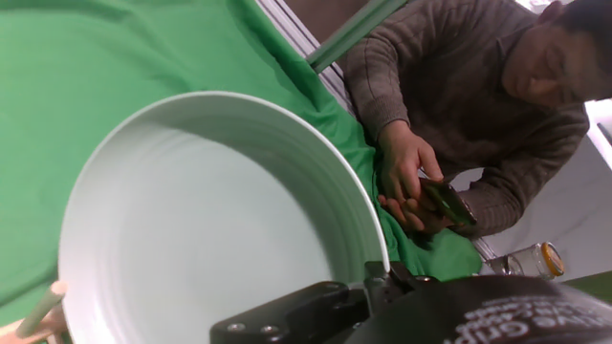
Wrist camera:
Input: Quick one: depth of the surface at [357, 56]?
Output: The camera's distance to the surface at [357, 56] comes out to 836 mm.
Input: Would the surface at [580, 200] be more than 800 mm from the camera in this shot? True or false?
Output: true
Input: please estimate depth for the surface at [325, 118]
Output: Along the camera's viewing axis, the surface at [325, 118] is 712 mm out.
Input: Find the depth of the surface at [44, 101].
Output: The surface at [44, 101] appears at a camera distance of 405 mm.
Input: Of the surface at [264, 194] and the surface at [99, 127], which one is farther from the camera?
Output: Of the surface at [99, 127] and the surface at [264, 194], the one with the larger depth is the surface at [99, 127].
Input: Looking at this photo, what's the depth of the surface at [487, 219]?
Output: The camera sees the surface at [487, 219] at a depth of 870 mm.
